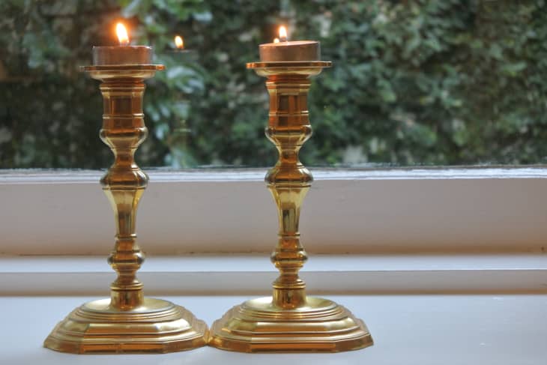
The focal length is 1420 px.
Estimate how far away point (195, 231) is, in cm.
118.8
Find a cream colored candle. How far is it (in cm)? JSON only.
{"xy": [122, 52], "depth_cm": 91.4}
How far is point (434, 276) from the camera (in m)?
1.109
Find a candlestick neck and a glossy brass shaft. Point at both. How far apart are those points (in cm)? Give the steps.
Candlestick neck: at (125, 179), depth ≈ 93.6 cm
Glossy brass shaft: at (288, 180), depth ≈ 93.5 cm
Gap in the image plane ≈ 10.7 cm
Depth gap = 93.6 - 93.5 = 0.1 cm
Straight-line distance = √(gap in the image plane² + depth gap²) = √(10.7² + 0.1²) = 10.7 cm
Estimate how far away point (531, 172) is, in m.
1.224
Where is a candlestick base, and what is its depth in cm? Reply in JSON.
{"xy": [127, 329], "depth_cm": 92.3}
